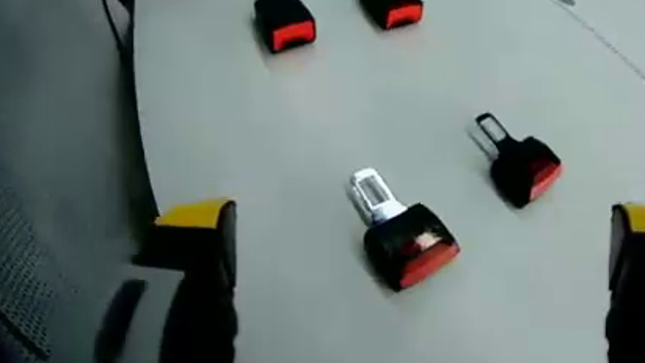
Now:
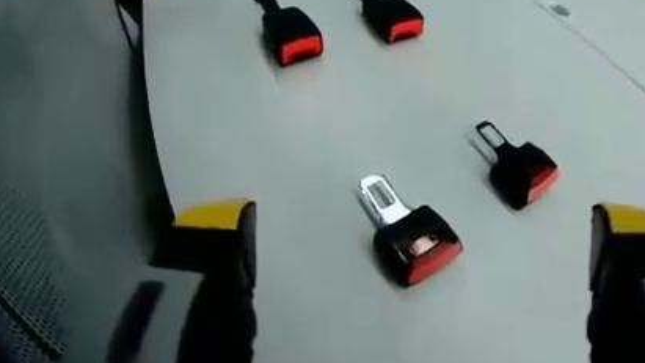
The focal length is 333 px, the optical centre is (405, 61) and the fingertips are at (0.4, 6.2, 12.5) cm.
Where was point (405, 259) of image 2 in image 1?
[397, 260]
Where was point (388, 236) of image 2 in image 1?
[379, 235]
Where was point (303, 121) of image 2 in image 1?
[294, 111]
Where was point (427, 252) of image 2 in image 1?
[422, 253]
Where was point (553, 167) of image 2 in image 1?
[556, 163]
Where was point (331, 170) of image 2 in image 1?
[323, 164]
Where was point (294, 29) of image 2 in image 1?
[286, 14]
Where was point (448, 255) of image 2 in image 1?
[443, 257]
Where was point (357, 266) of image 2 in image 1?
[346, 267]
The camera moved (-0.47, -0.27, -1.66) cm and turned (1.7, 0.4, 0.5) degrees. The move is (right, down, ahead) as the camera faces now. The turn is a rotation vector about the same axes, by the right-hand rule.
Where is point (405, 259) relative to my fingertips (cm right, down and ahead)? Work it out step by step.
Match in image 1: (397, 260)
Lens distortion: noticeable, but triangulation still works here
With the camera's turn undone = (397, 260) rotated by (-1.7, -0.4, -0.5) degrees = (396, 274)
Shift in y = 274 - 259 = 15 px
Pixels from centre = 274 - 61 = 213 px
Depth = (focal length * move down - pixels from centre * move ahead) / shift = (333 * (-0.27) - 213 * (-1.66)) / 15 = (-89.91 - (-353.58)) / 15 = 263.67 / 15 = 17.6 cm
Right of the camera: about -0.1 cm
Down from the camera: about 12.0 cm
Offset = (right, down, depth) - fingertips = (-0.1, 12.0, 17.6) - (0.4, 6.2, 12.5) = (-0.5, 5.8, 5.1) cm
Between the fingers? no
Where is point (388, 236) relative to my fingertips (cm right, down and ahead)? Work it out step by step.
Match in image 1: (379, 235)
Lens distortion: too large to triangulate
Estimated depth: about 19.4 cm
Right of the camera: about -1.1 cm
Down from the camera: about 11.3 cm
Offset = (right, down, depth) - fingertips = (-1.1, 11.3, 19.4) - (0.4, 6.2, 12.5) = (-1.5, 5.1, 6.9) cm
Between the fingers? no
